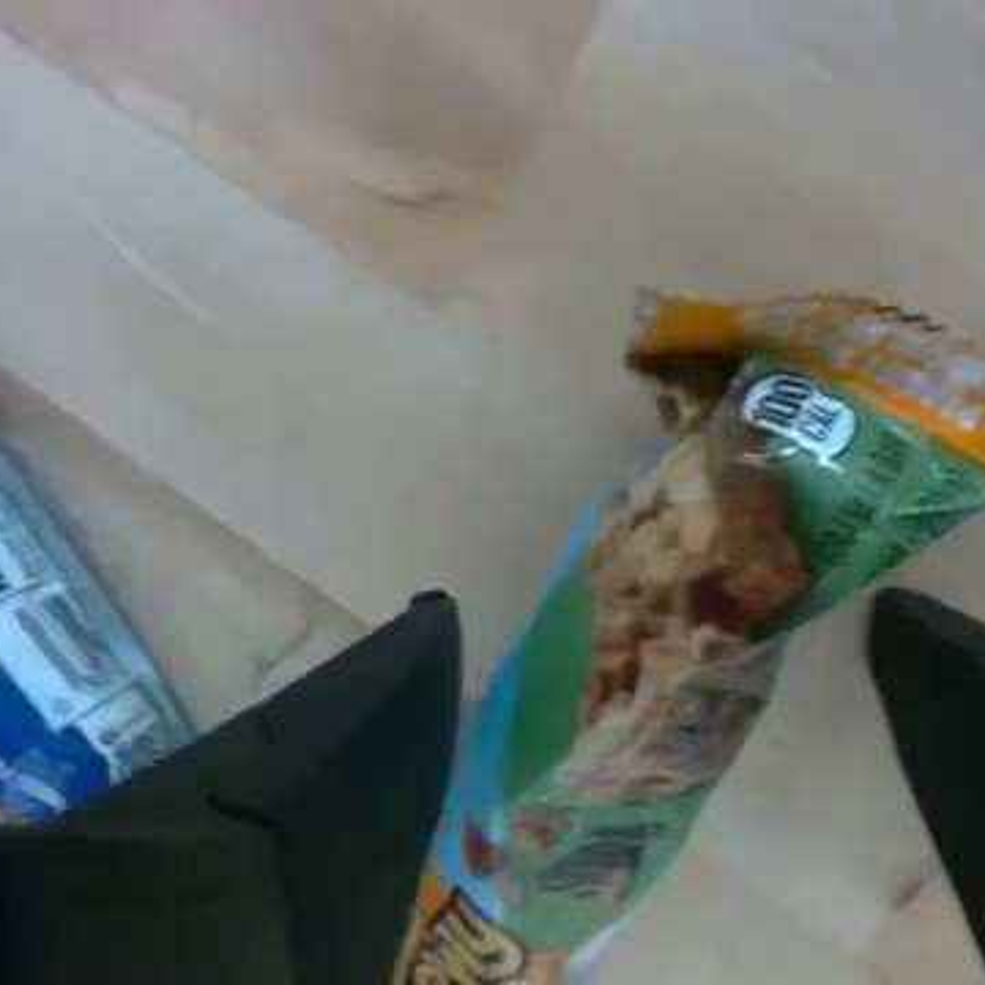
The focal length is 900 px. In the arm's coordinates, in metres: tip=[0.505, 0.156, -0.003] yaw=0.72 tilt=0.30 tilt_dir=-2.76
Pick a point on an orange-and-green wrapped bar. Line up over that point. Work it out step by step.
Orange-and-green wrapped bar: at (737, 592)
Spot straight below the gripper: (697, 642)
Offset right in the image ≈ 0.008 m
Offset up in the image ≈ 0.017 m
Image right, in the arm's axes = (cos(yaw), sin(yaw)) = (cos(0.72), sin(0.72)) = (0.752, 0.659)
Image up, in the arm's axes = (-sin(yaw), cos(yaw)) = (-0.659, 0.752)
Move = offset right × image right + offset up × image up = 0.008 × (0.752, 0.659) + 0.017 × (-0.659, 0.752) = (-0.005, 0.018) m
New position = tip + move = (0.505, 0.156) + (-0.005, 0.018) = (0.500, 0.174) m
Distance to move = √((-0.005)² + 0.018²) = 0.019 m
Already lined up (within 0.02 m)? 0.019 < 0.02, so yes
